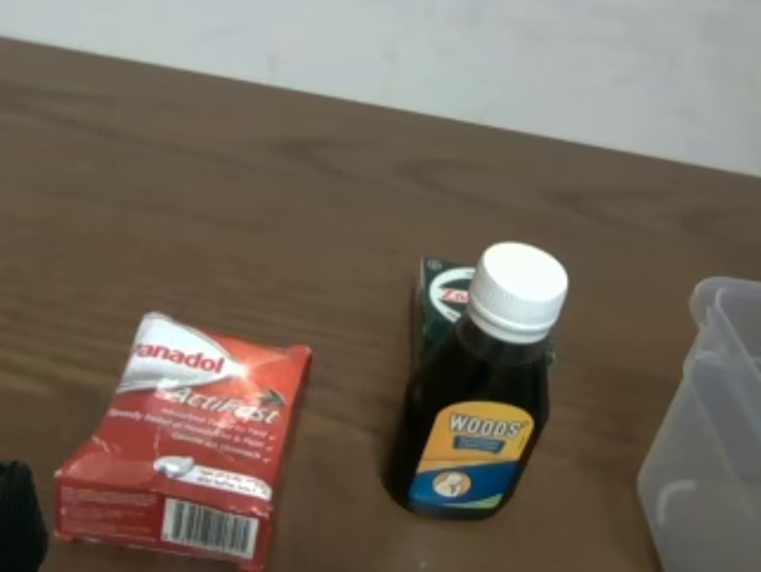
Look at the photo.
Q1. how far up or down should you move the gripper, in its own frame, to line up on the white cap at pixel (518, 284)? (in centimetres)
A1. Shift 5.3 centimetres down.

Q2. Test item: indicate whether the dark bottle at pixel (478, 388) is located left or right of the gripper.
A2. The answer is right.

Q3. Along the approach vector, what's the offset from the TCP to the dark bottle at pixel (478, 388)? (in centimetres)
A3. I'd say 13.7 centimetres.

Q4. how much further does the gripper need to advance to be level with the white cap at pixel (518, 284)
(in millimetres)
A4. It's 141 millimetres.

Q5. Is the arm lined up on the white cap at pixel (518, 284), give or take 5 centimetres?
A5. no

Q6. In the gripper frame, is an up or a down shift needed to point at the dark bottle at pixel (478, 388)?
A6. Go down.

